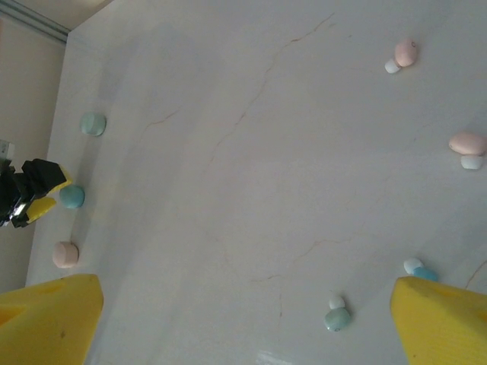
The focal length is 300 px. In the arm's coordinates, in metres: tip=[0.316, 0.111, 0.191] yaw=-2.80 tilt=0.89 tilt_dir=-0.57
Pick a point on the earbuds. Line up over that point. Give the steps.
Earbuds: pixel (336, 315)
Spot straight below the gripper: (380, 262)
Gap right in the image ≈ -0.034 m
Gap up in the image ≈ -0.042 m
Image right, in the arm's axes = (cos(yaw), sin(yaw)) = (cos(-2.80), sin(-2.80)) = (-0.942, -0.335)
Image up, in the arm's axes = (-sin(yaw), cos(yaw)) = (0.335, -0.942)
Move = gap right × image right + gap up × image up = -0.034 × (-0.942, -0.335) + (-0.042) × (0.335, -0.942) = (0.018, 0.051) m
Goal = tip + move = (0.316, 0.111) + (0.018, 0.051) = (0.334, 0.162) m
Length of the move = √(0.018² + 0.051²) = 0.054 m
Lined up to begin with (within 0.02 m)? 0.054 ≥ 0.02, so no
